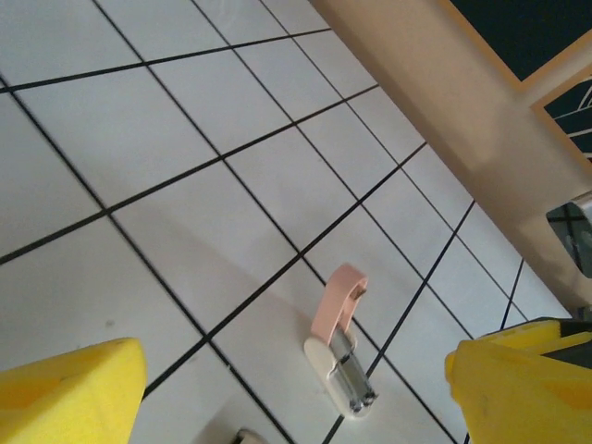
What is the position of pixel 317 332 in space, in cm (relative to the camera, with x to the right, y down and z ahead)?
(1.5, 7.1, 23.9)

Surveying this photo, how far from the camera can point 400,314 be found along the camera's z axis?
31.7 cm

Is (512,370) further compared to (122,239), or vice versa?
(122,239)

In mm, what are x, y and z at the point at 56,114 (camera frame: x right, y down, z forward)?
(-156, -72, 238)

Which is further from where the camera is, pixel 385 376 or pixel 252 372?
pixel 385 376

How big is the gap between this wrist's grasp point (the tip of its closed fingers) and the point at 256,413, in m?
0.150

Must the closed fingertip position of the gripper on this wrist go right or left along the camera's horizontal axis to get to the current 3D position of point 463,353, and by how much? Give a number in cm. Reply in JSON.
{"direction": "right", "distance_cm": 4.0}

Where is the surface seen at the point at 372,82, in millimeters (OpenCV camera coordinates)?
(104, -187, 483)

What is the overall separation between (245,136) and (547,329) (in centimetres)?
25.3

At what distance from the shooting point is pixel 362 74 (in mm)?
478

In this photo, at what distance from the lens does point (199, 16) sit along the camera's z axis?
35.9cm

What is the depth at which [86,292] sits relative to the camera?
0.201 m

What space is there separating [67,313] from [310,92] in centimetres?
31.3

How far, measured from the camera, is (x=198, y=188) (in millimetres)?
269

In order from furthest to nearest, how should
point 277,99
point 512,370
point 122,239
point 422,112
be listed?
point 422,112 > point 277,99 > point 122,239 > point 512,370

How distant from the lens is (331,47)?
0.470m

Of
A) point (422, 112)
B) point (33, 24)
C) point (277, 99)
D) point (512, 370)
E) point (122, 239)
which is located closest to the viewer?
point (512, 370)

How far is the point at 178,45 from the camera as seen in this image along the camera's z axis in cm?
32.6

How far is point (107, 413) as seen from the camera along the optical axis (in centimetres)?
7.7

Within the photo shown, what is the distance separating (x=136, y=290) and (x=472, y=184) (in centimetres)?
49.4

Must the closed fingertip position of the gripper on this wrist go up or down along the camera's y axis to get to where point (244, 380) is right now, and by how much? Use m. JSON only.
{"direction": "down", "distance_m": 0.062}

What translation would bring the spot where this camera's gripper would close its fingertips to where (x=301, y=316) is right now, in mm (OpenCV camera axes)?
(4, 33, 171)

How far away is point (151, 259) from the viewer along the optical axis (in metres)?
0.228

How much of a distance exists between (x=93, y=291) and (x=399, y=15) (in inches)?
19.94

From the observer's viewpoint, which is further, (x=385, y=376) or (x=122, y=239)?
(x=385, y=376)

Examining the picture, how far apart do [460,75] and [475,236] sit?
0.220 meters

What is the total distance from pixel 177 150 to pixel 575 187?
0.494 metres
